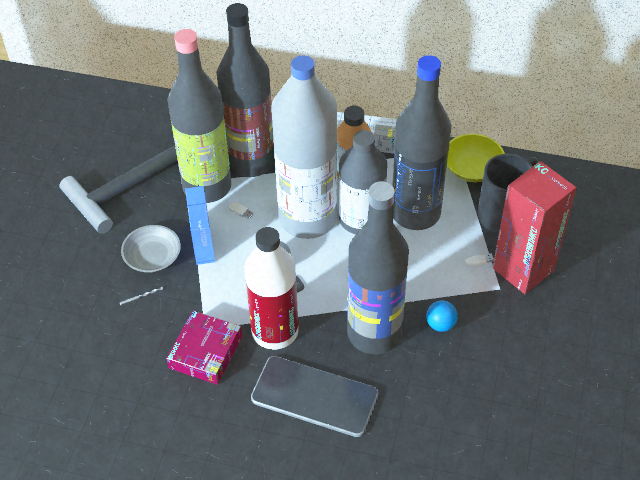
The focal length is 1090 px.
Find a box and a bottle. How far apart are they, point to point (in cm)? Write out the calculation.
Box: at (204, 347), depth ~ 147.6 cm
Bottle: at (245, 99), depth ~ 156.3 cm
Gap in the image plane ~ 35.0 cm
Depth gap = 156.3 - 147.6 = 8.7 cm
Total distance = sqrt(gap in the image plane**2 + depth gap**2) = sqrt(35.0**2 + 8.7**2) = 36.1 cm
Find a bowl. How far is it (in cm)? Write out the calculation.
Pixel: (150, 248)
Edge pixels: (121, 248), (179, 248)
Size in pixels = 179 - 121 = 58 px
Real size ~ 8.4 cm
Distance from the camera = focal length * real size / size in pixels = 1090 * 8.4 / 58 = 157.9 cm
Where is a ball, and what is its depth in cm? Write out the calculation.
Pixel: (442, 316)
Edge pixels: (431, 305), (452, 326)
Size in pixels = sqrt((452 - 431)**2 + (326 - 305)**2) = 30 px
Real size ~ 4.1 cm
Distance from the camera = focal length * real size / size in pixels = 1090 * 4.1 / 30 = 149.0 cm
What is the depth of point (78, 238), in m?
1.627
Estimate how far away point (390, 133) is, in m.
1.698
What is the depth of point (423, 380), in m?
1.471
